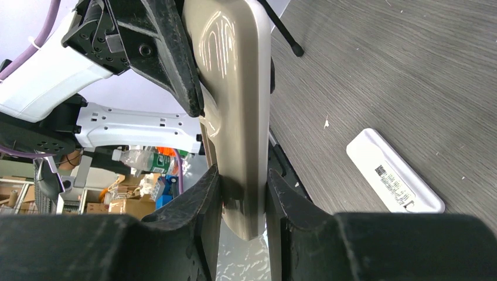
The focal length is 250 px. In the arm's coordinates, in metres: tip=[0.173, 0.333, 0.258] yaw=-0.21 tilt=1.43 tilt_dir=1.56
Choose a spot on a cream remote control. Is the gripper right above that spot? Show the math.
Cream remote control: pixel (406, 194)
Going straight down, the gripper lands at: (422, 213)
Error right in the picture ≈ -0.004 m
Error up in the picture ≈ 0.018 m
Picture right, in the arm's axes = (cos(yaw), sin(yaw)) = (cos(-0.21), sin(-0.21)) = (0.978, -0.208)
Picture up, in the arm's axes = (-sin(yaw), cos(yaw)) = (0.208, 0.978)
Move = error right × picture right + error up × picture up = -0.004 × (0.978, -0.208) + 0.018 × (0.208, 0.978) = (0.000, 0.018) m
Goal = tip + move = (0.173, 0.333) + (0.000, 0.018) = (0.173, 0.351) m
Distance to move = √(0.000² + 0.018²) = 0.018 m
Lined up (within 0.02 m)? 0.018 < 0.02, so yes
